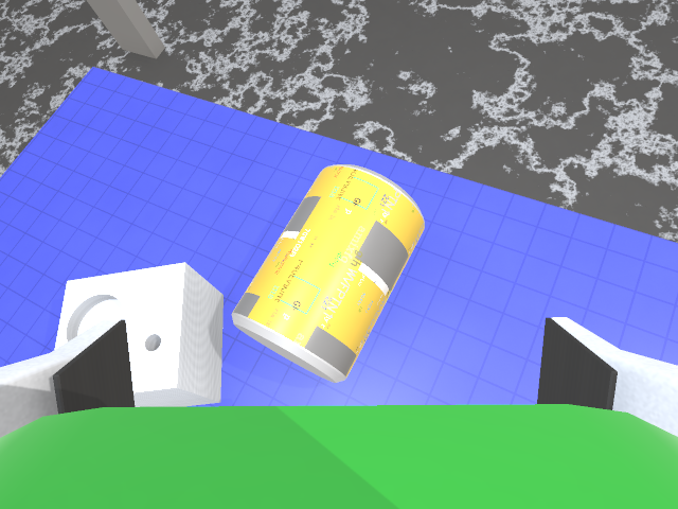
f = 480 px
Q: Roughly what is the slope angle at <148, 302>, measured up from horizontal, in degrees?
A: 0°.
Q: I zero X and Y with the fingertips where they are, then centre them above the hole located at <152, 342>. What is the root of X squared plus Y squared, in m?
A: 0.14 m.
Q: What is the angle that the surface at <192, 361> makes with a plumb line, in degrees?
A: 0°.
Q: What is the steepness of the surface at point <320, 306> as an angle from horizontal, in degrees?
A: 27°.
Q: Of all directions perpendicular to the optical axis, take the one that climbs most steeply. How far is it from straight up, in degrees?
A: 63°.
